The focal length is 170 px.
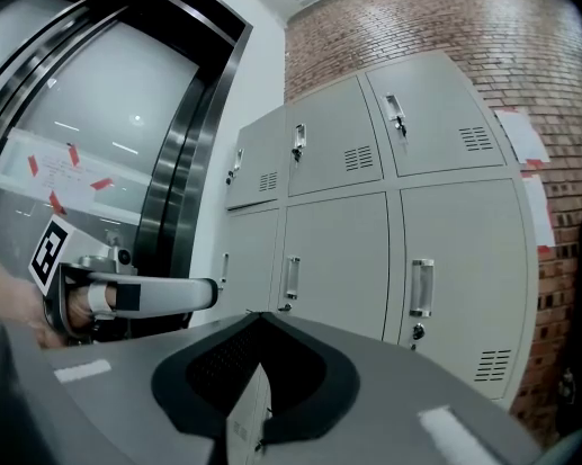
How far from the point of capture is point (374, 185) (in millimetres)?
383

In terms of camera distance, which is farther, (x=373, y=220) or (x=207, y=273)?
(x=207, y=273)

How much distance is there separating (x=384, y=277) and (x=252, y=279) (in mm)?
371

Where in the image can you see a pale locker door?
(247, 427)

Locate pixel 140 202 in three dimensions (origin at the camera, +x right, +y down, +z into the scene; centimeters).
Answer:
(-65.3, -13.6, 56.4)

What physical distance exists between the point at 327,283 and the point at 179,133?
0.978m

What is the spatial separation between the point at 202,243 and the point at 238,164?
1.229 ft

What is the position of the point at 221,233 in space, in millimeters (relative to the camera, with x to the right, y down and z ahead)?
(-292, 5, 673)

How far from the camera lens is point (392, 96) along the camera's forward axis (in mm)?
382

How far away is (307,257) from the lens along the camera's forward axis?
44.0 cm

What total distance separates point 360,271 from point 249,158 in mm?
594

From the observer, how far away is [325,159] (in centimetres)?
47.2

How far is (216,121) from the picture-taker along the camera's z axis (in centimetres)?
67.8

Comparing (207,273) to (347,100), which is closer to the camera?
(347,100)

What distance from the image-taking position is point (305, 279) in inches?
16.83

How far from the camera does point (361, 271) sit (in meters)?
0.359

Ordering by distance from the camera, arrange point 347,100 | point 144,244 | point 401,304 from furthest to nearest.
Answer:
point 144,244 → point 347,100 → point 401,304

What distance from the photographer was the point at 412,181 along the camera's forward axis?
1.097ft
